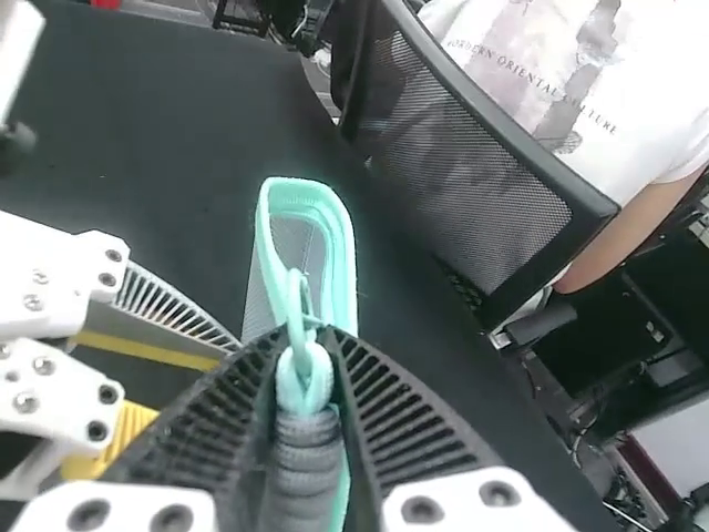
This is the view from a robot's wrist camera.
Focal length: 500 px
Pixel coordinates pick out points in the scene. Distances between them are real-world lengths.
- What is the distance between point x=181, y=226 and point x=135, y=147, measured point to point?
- about 10.1 cm
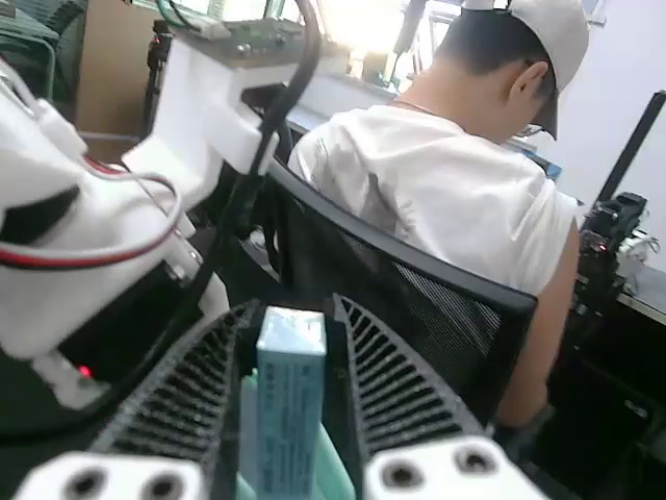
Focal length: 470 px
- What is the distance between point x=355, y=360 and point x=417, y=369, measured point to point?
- about 1.3 cm
